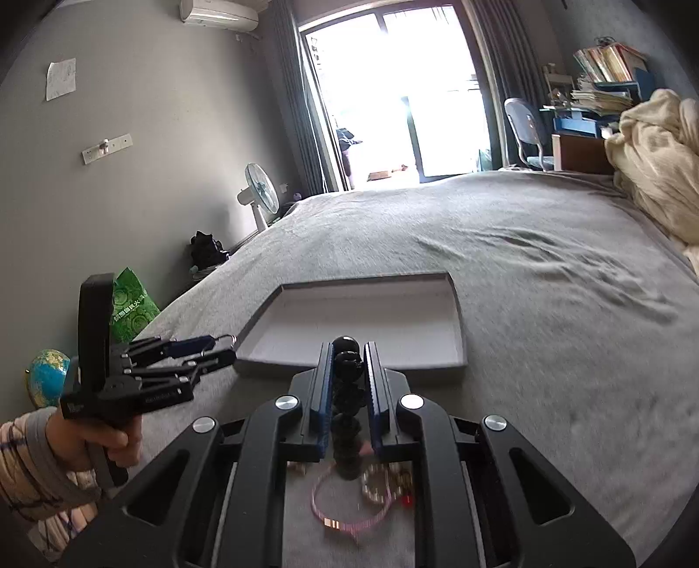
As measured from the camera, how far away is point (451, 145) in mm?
2277

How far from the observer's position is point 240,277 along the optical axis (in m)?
0.631

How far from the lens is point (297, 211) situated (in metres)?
1.077

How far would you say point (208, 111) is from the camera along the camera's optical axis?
1.522 metres

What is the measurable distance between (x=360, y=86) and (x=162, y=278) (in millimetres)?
2638

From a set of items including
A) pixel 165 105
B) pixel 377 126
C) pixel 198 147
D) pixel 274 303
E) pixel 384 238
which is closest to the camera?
pixel 274 303

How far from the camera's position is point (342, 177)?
2.725 metres

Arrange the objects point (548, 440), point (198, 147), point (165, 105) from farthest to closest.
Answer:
point (198, 147) → point (165, 105) → point (548, 440)

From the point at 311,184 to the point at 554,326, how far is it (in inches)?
102.50

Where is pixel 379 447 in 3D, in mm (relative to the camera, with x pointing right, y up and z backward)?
(9, -44, -64)

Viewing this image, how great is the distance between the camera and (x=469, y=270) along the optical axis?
43.6 cm

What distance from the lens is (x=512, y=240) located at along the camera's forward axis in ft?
1.586

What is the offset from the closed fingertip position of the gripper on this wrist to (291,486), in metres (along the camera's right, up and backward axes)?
(-0.051, -0.144, -0.062)

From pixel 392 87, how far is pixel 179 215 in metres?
2.342

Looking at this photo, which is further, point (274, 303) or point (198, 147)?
point (198, 147)

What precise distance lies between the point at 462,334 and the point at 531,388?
102 mm

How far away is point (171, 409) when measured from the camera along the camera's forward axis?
11.30 inches

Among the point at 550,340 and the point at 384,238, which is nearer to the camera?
the point at 550,340

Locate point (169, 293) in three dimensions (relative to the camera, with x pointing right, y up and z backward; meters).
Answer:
(-1.077, -0.043, -1.390)

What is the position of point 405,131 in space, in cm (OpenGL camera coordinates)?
(60.7, 158.6, -237.0)

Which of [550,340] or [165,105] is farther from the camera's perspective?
[165,105]

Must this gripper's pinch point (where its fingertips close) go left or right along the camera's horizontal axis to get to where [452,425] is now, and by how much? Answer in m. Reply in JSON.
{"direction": "right", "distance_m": 0.030}

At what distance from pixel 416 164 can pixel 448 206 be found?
79.60 inches

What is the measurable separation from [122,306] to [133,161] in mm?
836

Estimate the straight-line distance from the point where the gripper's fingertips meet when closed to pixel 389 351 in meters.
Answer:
0.211

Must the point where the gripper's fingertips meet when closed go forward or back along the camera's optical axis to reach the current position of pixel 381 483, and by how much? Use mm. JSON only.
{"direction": "forward", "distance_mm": 56}

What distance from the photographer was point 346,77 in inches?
89.87
